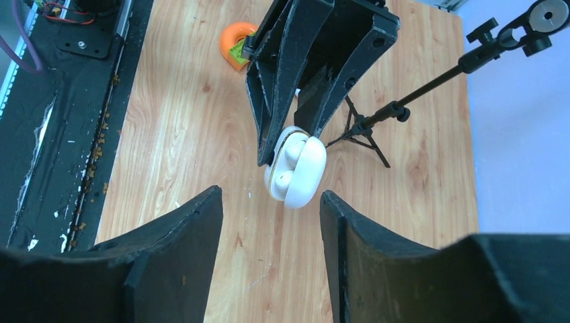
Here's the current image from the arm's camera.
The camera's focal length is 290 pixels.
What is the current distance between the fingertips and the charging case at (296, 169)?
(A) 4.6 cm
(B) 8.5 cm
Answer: A
